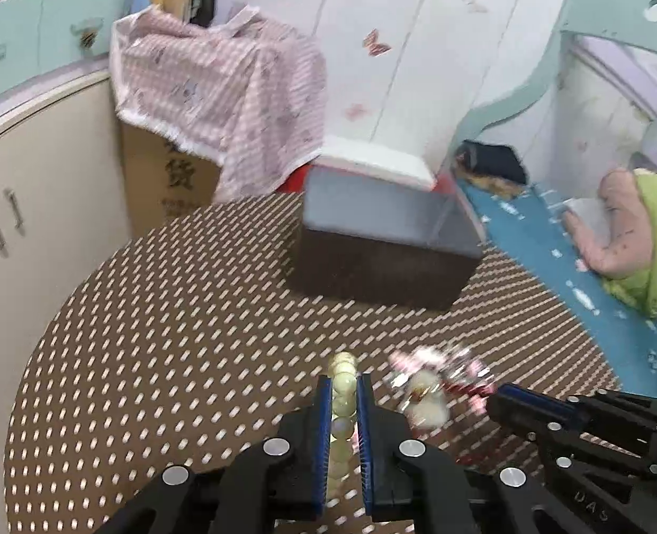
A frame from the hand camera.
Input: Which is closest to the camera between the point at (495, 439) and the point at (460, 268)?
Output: the point at (495, 439)
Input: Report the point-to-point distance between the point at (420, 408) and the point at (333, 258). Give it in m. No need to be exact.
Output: 0.12 m
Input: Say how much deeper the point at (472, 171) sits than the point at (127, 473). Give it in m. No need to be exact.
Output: 1.18 m
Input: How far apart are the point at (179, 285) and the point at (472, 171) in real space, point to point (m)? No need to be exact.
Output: 1.38 m
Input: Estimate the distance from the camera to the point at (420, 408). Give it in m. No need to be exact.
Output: 0.19 m
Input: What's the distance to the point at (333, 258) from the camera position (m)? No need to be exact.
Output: 0.23 m
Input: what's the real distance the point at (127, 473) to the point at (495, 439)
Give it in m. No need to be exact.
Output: 0.24 m
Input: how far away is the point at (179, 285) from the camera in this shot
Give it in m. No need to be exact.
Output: 0.24 m
